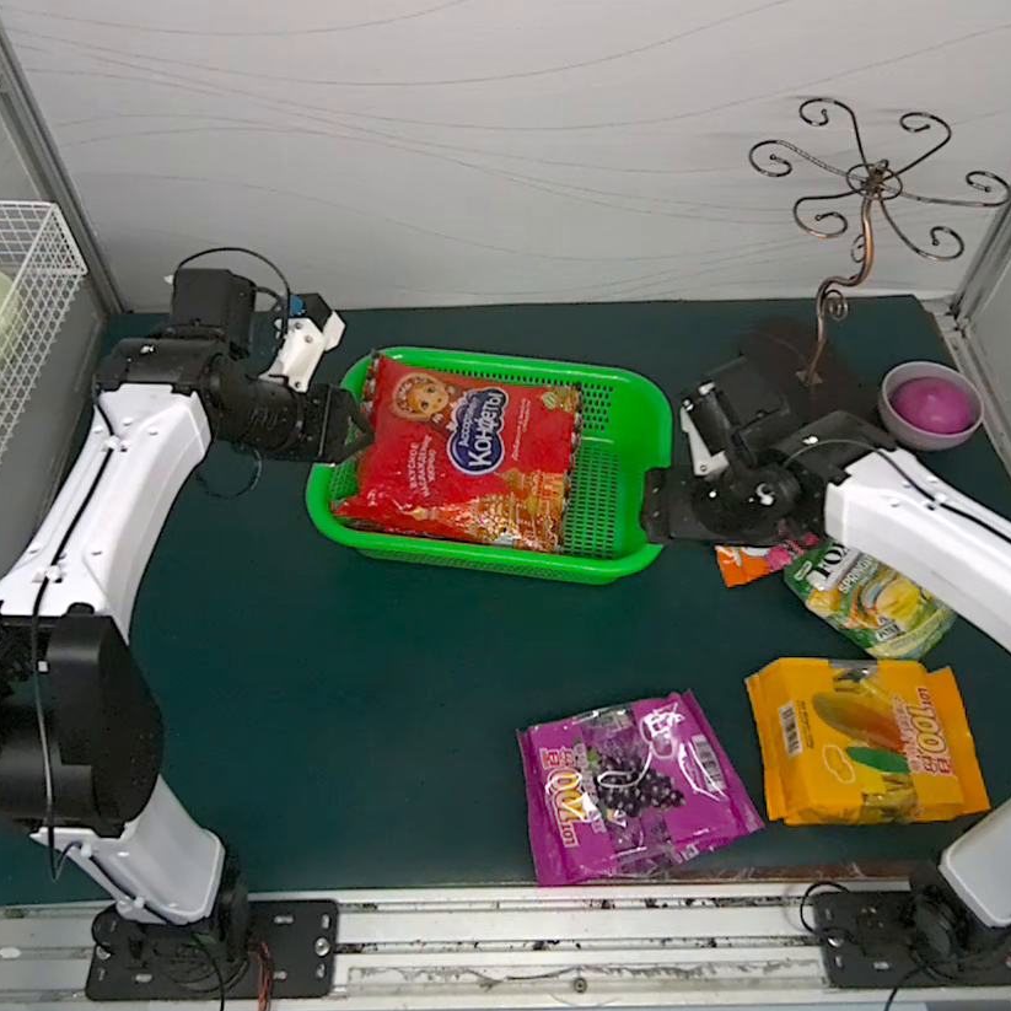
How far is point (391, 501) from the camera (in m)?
0.936
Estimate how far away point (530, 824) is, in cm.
77.4
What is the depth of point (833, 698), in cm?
83.4
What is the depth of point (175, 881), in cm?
60.1
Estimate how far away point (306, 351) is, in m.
0.789
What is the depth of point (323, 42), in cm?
98.2
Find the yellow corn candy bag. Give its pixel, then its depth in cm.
(843, 741), 81.0 cm
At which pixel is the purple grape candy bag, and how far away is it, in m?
(636, 788), 0.785 m
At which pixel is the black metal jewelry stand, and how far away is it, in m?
(874, 184), 0.912 m
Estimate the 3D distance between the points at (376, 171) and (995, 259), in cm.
81.4
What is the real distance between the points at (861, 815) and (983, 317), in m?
0.765
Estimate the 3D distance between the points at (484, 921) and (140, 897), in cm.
31.3
